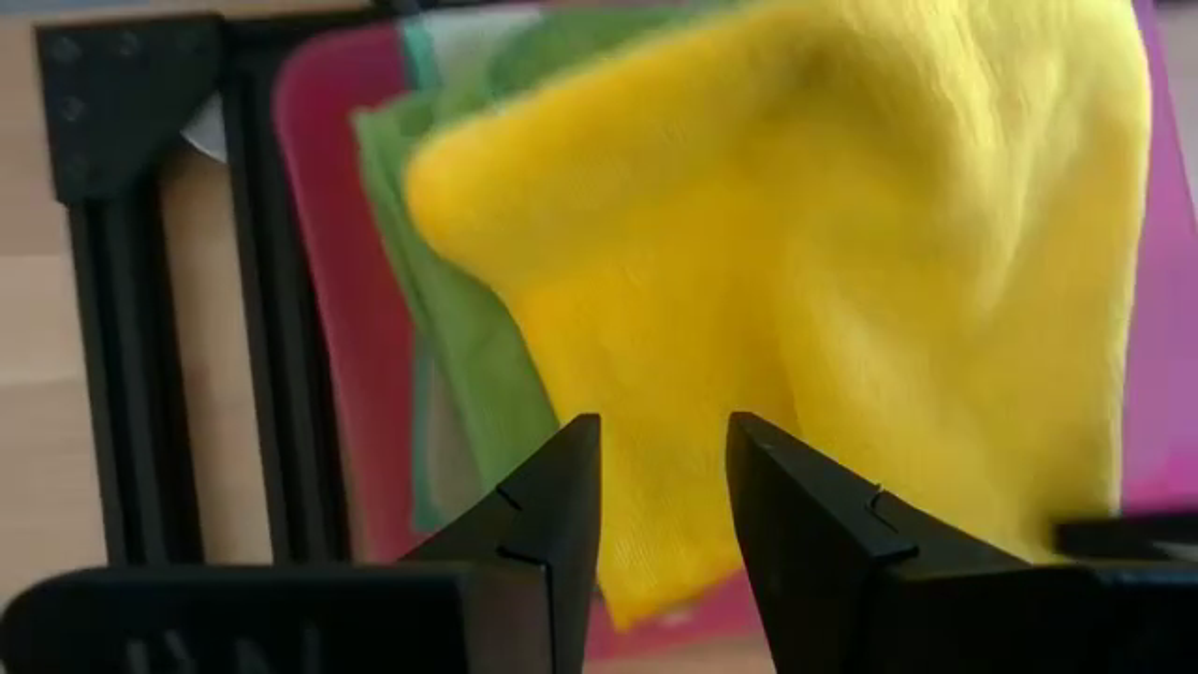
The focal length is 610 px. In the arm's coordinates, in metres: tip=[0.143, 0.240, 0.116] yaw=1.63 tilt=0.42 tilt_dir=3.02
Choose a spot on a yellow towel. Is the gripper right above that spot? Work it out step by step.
Yellow towel: pixel (792, 218)
Going straight down, the gripper lands at: (626, 426)
Offset right in the picture ~ 0.038 m
Offset up in the picture ~ 0.052 m
Picture right, in the arm's axes = (cos(yaw), sin(yaw)) = (cos(1.63), sin(1.63)) = (-0.059, 0.998)
Picture up, in the arm's axes = (-sin(yaw), cos(yaw)) = (-0.998, -0.059)
Move = offset right * picture right + offset up * picture up = 0.038 * (-0.059, 0.998) + 0.052 * (-0.998, -0.059) = (-0.054, 0.035) m
New position = tip + move = (0.143, 0.240) + (-0.054, 0.035) = (0.089, 0.275) m
Length of the move = sqrt((-0.054)**2 + 0.035**2) = 0.064 m
Lined up (within 0.02 m)? 0.064 >= 0.02, so no
